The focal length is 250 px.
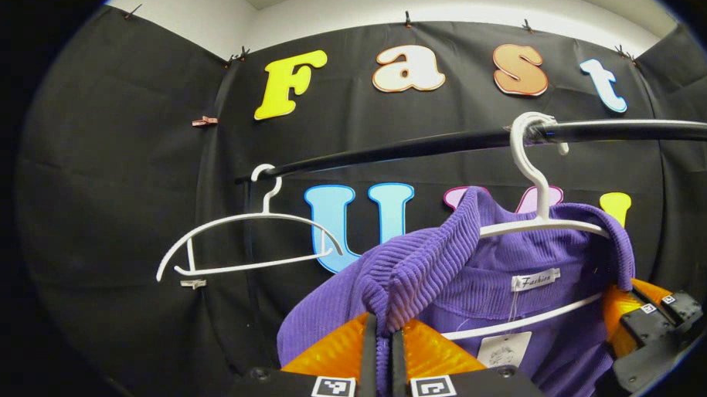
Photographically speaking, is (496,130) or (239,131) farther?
(239,131)

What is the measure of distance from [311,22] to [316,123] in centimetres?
71.2

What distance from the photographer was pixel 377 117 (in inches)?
28.36

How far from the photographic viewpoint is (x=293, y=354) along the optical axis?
5.24 inches

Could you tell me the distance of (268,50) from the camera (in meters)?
0.89

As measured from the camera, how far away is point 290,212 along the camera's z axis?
2.585 feet

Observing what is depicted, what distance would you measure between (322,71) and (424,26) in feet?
1.44

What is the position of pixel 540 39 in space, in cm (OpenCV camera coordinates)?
(67.1, -68.7, 52.4)

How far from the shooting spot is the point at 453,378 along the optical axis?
0.06 metres

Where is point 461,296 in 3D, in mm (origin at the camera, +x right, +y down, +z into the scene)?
(83, 88, 167)

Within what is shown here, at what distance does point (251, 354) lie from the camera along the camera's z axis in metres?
0.83

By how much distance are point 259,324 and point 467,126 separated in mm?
812

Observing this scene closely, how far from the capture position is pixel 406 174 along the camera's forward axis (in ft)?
2.23

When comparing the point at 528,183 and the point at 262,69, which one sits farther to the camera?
the point at 262,69

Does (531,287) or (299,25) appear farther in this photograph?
(299,25)

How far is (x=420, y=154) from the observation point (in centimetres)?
21.8

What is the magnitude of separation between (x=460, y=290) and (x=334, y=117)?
0.72 metres

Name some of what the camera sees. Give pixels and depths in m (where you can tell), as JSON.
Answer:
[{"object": "paper tag", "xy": [505, 349], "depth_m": 0.153}, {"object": "empty white hanger", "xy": [250, 242]}, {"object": "purple sweater", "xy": [474, 286], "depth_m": 0.167}, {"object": "black rail", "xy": [428, 144], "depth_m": 0.207}]
